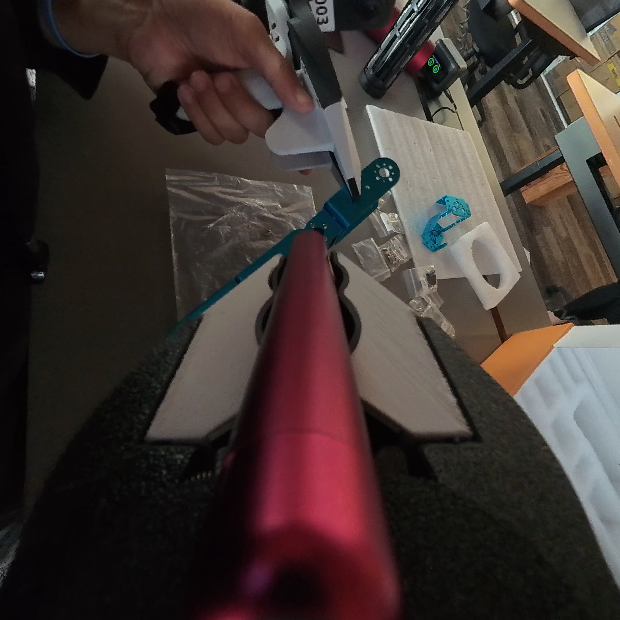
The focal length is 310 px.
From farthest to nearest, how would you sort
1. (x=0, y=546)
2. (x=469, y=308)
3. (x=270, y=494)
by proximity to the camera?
(x=469, y=308) > (x=0, y=546) > (x=270, y=494)

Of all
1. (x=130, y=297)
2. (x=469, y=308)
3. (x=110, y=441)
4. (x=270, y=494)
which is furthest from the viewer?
(x=469, y=308)

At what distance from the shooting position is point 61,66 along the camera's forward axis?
0.240 m

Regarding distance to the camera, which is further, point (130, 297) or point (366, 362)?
point (130, 297)

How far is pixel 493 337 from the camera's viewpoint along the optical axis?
49.2cm

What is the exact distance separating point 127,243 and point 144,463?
275mm

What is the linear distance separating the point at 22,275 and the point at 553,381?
0.576 metres

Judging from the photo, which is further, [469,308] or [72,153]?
[469,308]

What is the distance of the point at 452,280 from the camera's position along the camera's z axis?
0.482m

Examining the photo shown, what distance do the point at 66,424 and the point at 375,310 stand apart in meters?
0.258

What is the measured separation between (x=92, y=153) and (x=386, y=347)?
0.343 m

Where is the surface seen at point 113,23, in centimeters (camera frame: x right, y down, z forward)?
(-13.7, -20.1, 20.4)

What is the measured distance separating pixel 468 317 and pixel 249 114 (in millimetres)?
415

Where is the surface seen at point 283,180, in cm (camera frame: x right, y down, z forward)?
(-3.3, -16.6, 38.1)

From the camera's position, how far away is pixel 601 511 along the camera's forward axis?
41.0cm

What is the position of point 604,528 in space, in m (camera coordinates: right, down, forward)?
(0.354, 0.260, 0.386)

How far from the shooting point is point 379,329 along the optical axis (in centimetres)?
9.1

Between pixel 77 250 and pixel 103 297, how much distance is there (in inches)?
1.82

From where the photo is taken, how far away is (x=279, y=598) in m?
0.043

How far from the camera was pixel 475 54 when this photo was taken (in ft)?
6.158

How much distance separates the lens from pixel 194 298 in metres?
0.298

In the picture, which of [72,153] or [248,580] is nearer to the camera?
[248,580]

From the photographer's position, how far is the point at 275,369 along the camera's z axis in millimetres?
63
